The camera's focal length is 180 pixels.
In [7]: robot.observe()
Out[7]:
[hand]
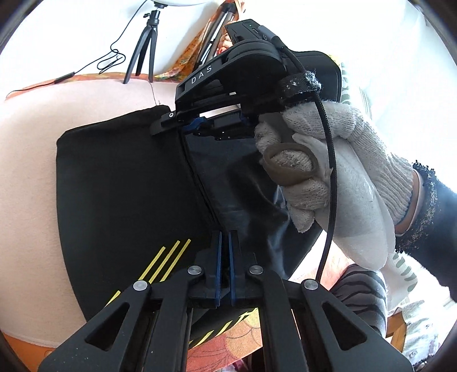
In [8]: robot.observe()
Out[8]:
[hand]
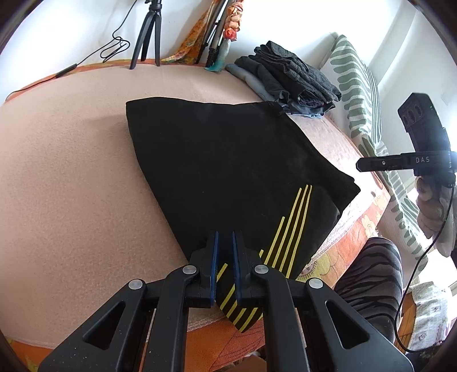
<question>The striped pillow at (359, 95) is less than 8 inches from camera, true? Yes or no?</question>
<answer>No.</answer>
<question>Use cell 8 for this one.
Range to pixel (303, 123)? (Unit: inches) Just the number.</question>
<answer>15.7</answer>
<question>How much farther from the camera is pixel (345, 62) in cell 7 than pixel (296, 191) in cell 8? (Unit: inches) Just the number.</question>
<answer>12.2</answer>
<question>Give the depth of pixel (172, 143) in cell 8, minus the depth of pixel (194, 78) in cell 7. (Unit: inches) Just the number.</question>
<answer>2.8</answer>
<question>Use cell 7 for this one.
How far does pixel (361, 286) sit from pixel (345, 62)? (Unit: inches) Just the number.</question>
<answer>35.0</answer>
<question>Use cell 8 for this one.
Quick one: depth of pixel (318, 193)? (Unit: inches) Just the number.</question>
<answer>8.1</answer>
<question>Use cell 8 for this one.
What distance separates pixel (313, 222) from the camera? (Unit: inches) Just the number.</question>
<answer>6.9</answer>
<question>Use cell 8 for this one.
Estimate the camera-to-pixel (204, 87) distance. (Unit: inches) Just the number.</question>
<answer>12.7</answer>
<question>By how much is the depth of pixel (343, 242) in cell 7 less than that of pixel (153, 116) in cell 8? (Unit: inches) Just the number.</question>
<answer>3.3</answer>
